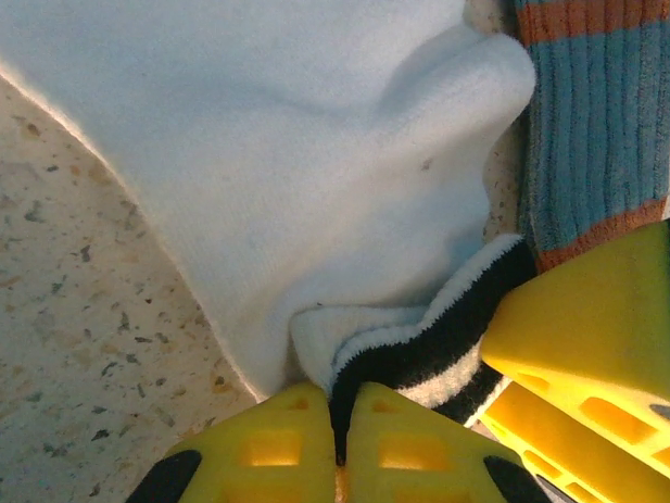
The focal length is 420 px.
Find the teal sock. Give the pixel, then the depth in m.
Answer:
(595, 113), 0.131 m

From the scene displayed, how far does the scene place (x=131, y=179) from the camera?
0.240ft

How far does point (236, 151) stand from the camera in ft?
0.265

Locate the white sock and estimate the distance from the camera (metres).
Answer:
(313, 135), 0.089 metres

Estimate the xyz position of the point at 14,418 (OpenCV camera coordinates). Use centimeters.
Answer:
(-5.4, 2.8, 7.0)

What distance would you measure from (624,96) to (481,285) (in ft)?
0.297

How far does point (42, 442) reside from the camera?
7.3 centimetres

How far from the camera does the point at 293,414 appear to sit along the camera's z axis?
0.075 meters

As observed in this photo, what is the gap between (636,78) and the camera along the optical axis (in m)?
0.140

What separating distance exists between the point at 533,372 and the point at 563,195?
0.065 m

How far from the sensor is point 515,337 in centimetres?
9.0

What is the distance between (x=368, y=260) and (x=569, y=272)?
0.043 metres

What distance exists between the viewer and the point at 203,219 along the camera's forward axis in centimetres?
8.0

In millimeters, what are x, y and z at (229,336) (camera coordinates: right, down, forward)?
(-22, 17, 87)

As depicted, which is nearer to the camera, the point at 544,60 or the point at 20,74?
the point at 20,74

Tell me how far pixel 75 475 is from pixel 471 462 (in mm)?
70

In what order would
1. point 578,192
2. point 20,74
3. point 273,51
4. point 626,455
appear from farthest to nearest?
point 578,192, point 626,455, point 273,51, point 20,74

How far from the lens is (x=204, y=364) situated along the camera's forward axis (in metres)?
0.087

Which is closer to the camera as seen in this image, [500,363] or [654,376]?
[654,376]
